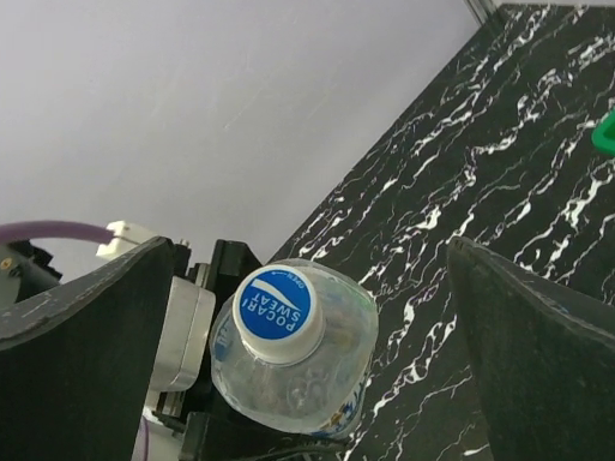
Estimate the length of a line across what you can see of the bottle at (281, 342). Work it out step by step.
Real size ~ 6.7 cm
Edge pixels: (214, 328), (369, 362)
Apparent size = sqrt((369 - 214)**2 + (362 - 328)**2) = 159 px
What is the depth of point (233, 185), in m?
0.83
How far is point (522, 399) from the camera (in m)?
0.10
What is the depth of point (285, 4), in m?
0.76
